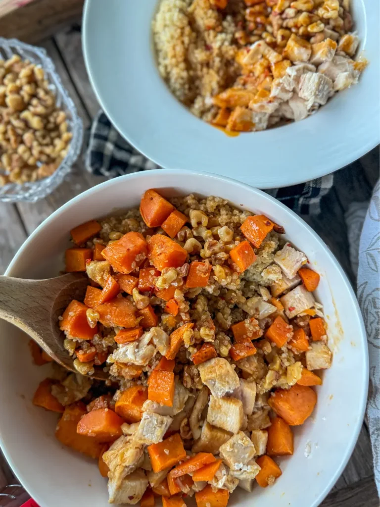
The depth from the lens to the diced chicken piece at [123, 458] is 264 mm.
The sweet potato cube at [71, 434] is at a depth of 280 mm.
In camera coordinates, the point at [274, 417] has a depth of 279 mm.
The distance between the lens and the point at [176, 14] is 303 mm.
